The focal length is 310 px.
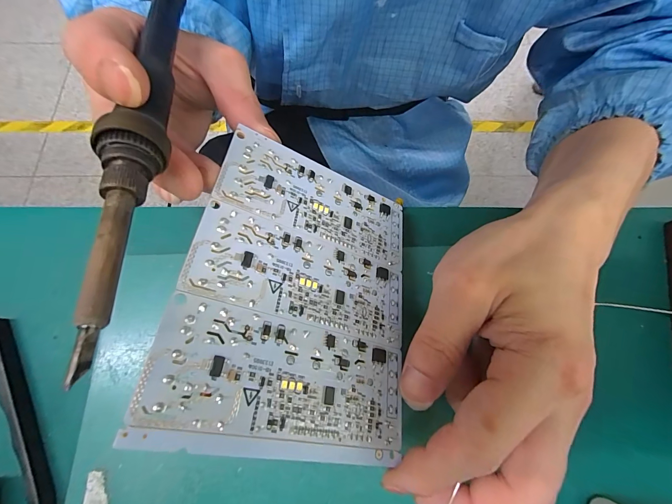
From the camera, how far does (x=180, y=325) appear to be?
0.107m

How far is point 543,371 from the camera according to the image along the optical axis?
10.5 centimetres

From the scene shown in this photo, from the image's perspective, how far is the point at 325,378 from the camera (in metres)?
0.127

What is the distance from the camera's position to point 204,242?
0.401 feet

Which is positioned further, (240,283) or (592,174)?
(592,174)

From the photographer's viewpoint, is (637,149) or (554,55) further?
(554,55)

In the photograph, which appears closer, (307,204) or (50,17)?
(307,204)

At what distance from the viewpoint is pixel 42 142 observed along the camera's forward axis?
1077 millimetres

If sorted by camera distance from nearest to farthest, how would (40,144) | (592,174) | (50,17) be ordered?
1. (592,174)
2. (40,144)
3. (50,17)

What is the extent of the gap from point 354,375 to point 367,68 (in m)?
0.248

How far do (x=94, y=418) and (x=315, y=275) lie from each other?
0.144 meters

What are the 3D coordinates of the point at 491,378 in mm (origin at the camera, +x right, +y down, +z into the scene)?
(58, 47, 117)

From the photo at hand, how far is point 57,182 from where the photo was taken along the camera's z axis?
1040 millimetres

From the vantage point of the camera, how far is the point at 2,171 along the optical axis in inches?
40.80

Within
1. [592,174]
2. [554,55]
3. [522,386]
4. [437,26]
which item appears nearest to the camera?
[522,386]

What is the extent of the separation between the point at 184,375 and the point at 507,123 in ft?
4.254

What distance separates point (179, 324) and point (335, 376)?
0.064m

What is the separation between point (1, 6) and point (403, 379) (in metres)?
2.144

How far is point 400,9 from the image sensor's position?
0.221 metres

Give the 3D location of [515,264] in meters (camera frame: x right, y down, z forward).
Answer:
(0.071, 0.005, 0.123)

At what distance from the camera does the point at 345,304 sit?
0.146 m

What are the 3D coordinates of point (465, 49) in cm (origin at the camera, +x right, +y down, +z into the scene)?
(10.0, -15.7, 24.2)

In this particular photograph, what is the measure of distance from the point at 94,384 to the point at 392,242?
0.183 metres
